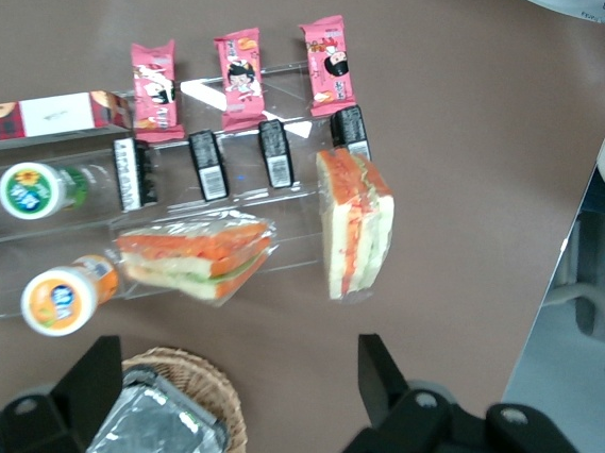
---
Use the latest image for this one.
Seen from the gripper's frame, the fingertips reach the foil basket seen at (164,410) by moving 12.6 centimetres to the left, 26.3 centimetres down and 33.2 centimetres forward.
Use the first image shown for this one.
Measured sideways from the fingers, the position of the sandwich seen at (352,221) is 7.5 centimetres to the right.
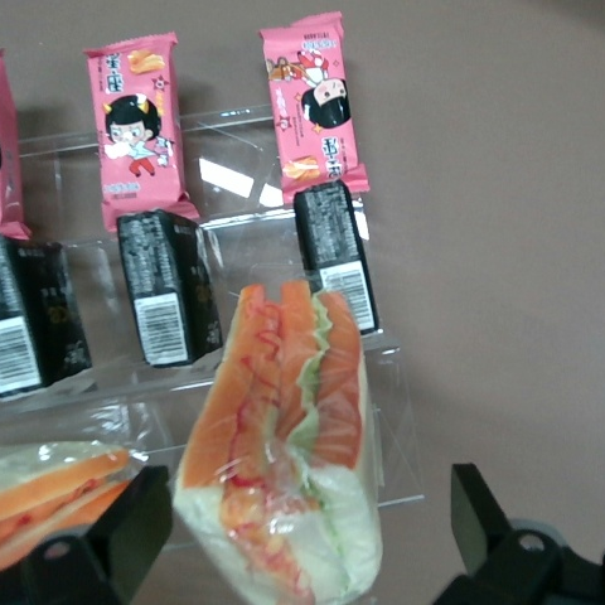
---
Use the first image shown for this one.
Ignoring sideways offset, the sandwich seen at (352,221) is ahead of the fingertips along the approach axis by 17.8 centimetres.
